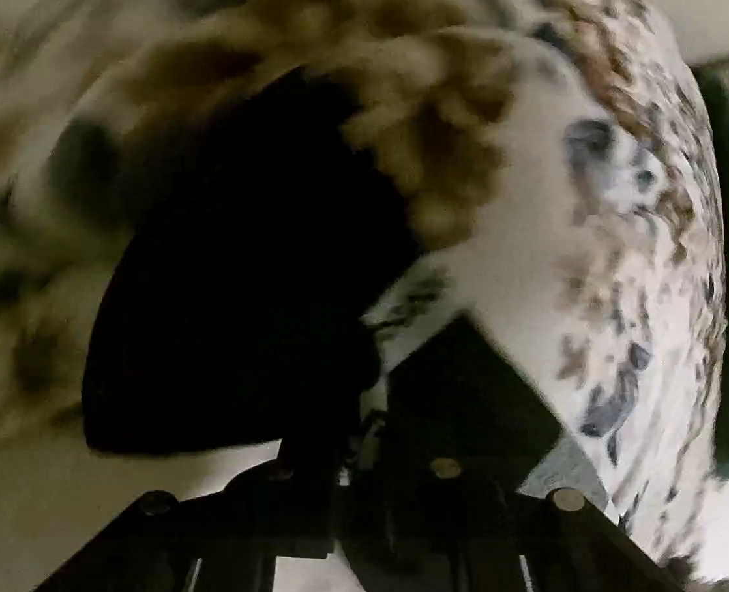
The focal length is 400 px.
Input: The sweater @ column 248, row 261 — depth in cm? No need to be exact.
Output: 11
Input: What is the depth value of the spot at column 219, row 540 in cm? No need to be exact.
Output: 6
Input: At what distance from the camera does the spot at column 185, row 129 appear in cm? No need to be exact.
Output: 10
